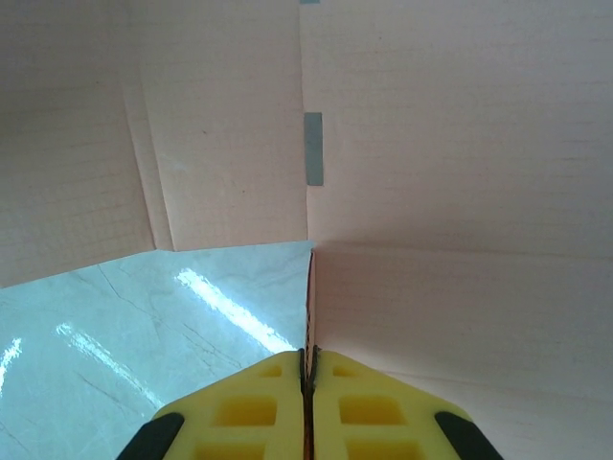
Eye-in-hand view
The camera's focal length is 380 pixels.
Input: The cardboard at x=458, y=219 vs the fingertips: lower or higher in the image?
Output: higher
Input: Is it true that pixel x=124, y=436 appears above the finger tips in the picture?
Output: no
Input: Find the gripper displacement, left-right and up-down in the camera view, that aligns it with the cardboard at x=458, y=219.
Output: 4 cm right and 3 cm up
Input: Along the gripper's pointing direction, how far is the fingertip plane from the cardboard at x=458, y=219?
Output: 2 cm
